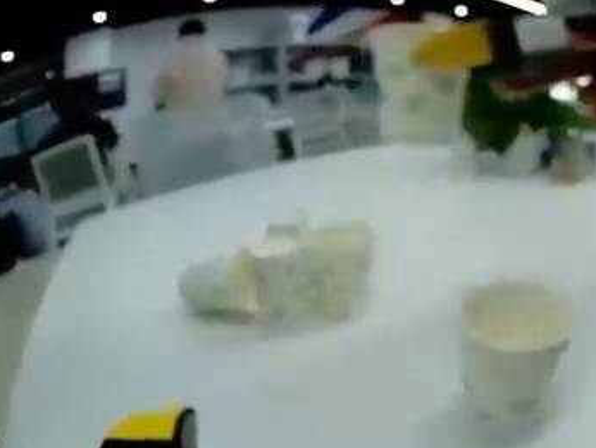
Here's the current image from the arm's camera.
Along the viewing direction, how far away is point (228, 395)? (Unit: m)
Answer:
around 0.285 metres
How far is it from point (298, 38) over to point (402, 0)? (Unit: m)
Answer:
around 1.930 metres
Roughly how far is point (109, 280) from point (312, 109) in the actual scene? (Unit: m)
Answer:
around 3.122 metres
